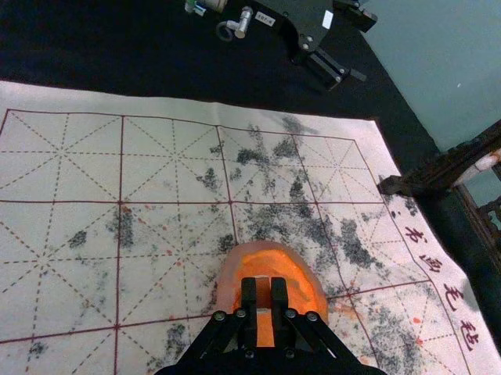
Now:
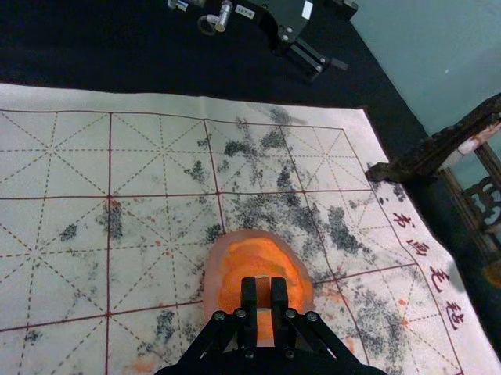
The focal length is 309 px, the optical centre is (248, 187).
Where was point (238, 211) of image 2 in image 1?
[250, 221]
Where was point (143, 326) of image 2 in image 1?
[153, 340]
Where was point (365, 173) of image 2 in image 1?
[377, 185]
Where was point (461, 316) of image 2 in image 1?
[476, 337]
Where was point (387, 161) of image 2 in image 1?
[399, 174]
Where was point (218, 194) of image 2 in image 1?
[230, 203]
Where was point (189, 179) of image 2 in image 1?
[201, 186]
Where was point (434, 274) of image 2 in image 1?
[448, 292]
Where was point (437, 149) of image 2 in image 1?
[452, 164]
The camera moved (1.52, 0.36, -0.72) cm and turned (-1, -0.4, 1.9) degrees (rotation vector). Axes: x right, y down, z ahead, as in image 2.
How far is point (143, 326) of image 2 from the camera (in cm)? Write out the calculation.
Same point in image 1: (153, 340)
Lens distortion: small
Without the rotation = (153, 340) rotated by (1, 0.4, -1.9) degrees = (161, 336)
Parallax in x = 161 - 143 = 18 px
Pixels from centre = 161 - 248 = -87 px
Depth = (focal length * move right - pixels from centre * move ahead) / parallax = (309 * 1.52 - (-87) * (-0.72)) / 18 = (469.68 - 62.64) / 18 = 407.04 / 18 = 22.6 cm
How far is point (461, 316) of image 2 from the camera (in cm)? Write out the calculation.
Same point in image 1: (476, 337)
Lens distortion: small
Without the rotation = (476, 337) rotated by (1, 0.4, -1.9) degrees = (482, 324)
Parallax in x = 482 - 461 = 21 px
Pixels from centre = 482 - 248 = 234 px
Depth = (focal length * move right - pixels from centre * move ahead) / parallax = (309 * 1.52 - 234 * (-0.72)) / 21 = (469.68 - (-168.48)) / 21 = 638.16 / 21 = 30.4 cm
